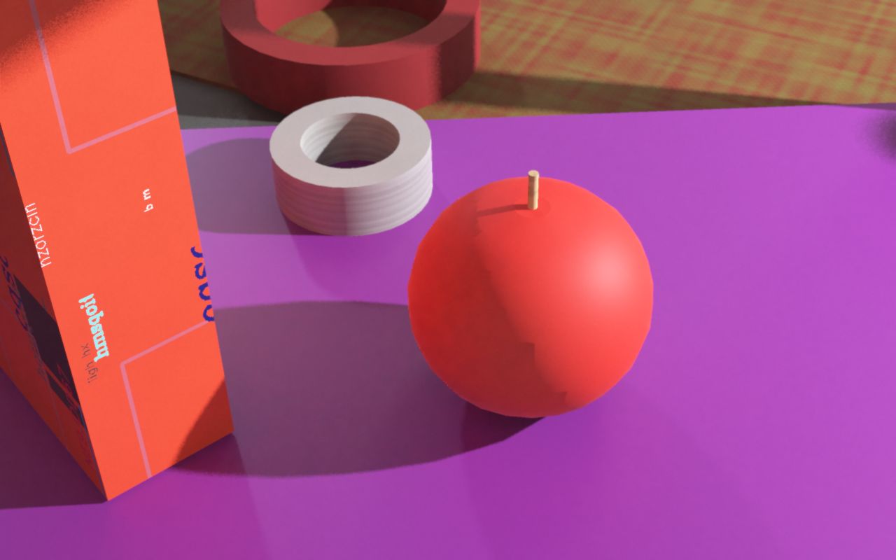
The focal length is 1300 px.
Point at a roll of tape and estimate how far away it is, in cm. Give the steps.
Position in the image: (355, 190)
Endpoints: (272, 172), (431, 160)
Span in pixels = √((431 − 272)² + (172 − 160)²) = 159 px
Real span ≈ 5.0 cm
Distance = focal length × real span / span in pixels = 1300 × 5.0 / 159 = 40.9 cm
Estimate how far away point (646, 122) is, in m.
0.457
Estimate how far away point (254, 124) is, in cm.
48.6
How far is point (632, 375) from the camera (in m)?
0.361
